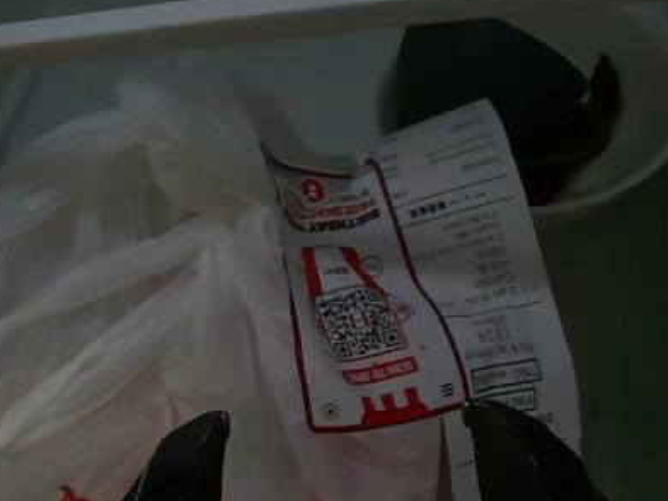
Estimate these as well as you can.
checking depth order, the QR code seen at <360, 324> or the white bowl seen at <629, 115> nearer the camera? QR code
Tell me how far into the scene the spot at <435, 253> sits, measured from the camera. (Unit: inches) 10
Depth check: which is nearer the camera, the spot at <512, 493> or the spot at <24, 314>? spot at <512, 493>
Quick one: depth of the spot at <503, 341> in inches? 10
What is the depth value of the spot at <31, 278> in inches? 9
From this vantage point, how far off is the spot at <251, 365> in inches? 9
